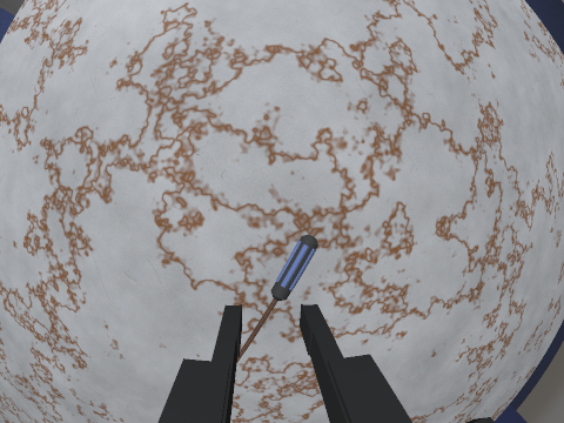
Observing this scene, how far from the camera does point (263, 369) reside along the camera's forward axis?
0.16m

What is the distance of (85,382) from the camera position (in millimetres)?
146

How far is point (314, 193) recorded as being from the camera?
14.3cm

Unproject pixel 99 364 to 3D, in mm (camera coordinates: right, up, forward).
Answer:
(-147, -130, 145)

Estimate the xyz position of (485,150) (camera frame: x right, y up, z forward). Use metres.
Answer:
(0.162, 0.046, 0.153)

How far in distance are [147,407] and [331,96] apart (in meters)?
0.28

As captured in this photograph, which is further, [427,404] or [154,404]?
[427,404]

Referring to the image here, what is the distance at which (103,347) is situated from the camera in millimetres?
143

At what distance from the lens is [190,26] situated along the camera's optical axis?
122mm

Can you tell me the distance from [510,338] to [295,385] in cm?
26.6

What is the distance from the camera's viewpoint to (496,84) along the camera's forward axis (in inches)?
5.82

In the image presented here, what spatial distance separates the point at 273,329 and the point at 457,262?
0.14 metres

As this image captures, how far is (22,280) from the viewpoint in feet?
0.42

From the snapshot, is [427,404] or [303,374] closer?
[303,374]

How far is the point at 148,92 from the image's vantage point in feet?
0.41

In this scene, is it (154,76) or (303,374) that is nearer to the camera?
(154,76)

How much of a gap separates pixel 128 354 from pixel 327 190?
0.602 ft
